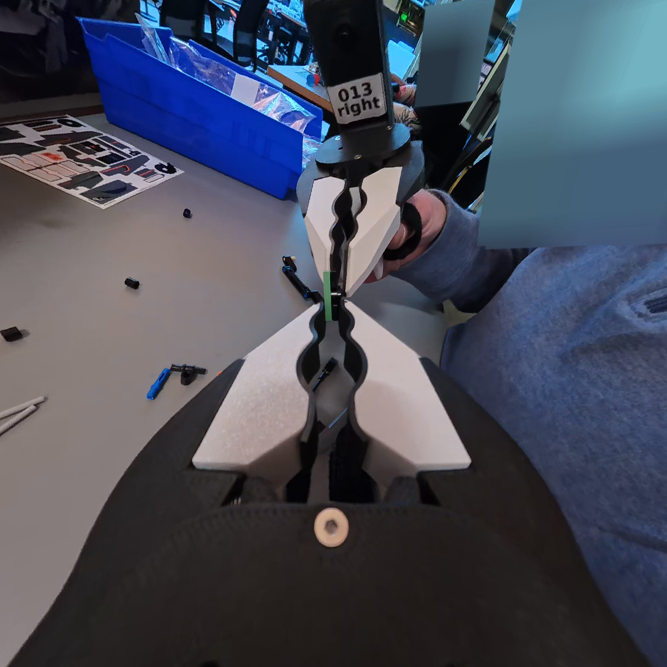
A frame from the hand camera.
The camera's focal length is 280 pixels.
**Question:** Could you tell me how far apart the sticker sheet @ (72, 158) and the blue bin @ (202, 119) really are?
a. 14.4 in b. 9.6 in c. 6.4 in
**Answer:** c

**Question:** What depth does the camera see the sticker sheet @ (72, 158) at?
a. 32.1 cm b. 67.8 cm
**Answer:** a

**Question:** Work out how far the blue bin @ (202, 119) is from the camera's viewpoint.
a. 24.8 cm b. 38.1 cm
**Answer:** b

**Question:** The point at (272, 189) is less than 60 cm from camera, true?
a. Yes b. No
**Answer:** a

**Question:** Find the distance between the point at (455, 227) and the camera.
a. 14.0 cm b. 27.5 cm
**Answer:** b

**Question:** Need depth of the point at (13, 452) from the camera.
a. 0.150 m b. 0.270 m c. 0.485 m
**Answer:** a

